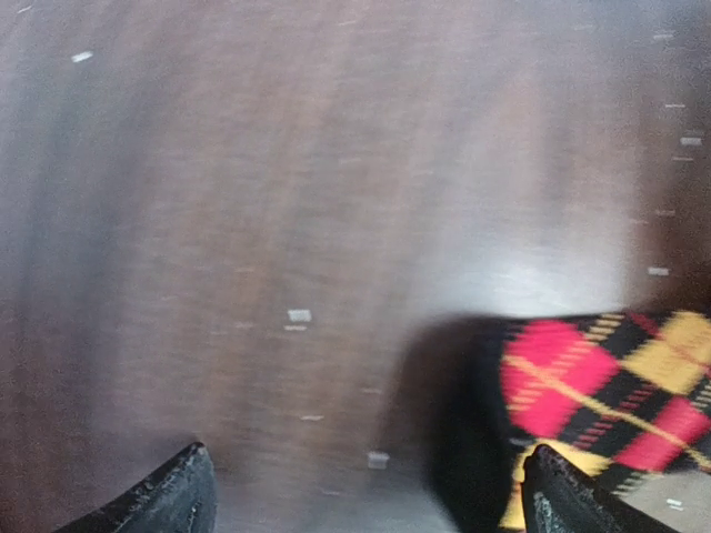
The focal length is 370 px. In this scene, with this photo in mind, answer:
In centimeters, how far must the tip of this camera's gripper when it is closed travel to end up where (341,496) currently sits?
1.7

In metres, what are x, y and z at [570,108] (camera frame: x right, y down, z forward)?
(0.067, -0.056, 0.102)

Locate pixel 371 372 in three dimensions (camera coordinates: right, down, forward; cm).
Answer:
(0.2, 2.6, 9.9)

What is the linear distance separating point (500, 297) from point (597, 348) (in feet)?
0.123

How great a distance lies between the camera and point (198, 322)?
94 millimetres

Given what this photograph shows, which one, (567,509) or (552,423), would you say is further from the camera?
(552,423)

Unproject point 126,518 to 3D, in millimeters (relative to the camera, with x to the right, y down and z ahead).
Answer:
(-48, 48, 53)

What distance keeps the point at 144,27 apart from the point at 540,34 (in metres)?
0.131

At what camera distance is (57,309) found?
0.291ft

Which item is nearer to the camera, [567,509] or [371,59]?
[567,509]

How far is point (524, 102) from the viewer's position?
0.100 metres

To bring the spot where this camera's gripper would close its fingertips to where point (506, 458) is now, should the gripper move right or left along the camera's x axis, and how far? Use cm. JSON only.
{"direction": "right", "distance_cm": 4.0}

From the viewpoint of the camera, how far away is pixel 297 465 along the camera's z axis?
0.323ft

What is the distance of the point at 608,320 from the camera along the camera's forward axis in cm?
10.3

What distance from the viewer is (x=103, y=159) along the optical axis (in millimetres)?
88

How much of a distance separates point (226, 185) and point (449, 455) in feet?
0.327

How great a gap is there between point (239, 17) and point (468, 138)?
3.08 inches

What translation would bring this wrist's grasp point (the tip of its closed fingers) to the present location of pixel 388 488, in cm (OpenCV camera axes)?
(0.6, 1.1, 0.9)

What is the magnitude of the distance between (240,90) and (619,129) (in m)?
0.125

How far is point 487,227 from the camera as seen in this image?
0.100 metres

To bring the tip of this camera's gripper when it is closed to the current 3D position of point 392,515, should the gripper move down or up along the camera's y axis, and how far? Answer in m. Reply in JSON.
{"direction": "down", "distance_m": 0.023}

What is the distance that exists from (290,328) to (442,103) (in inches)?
2.97

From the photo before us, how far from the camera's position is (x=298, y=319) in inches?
3.80

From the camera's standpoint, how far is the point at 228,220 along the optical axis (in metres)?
0.093
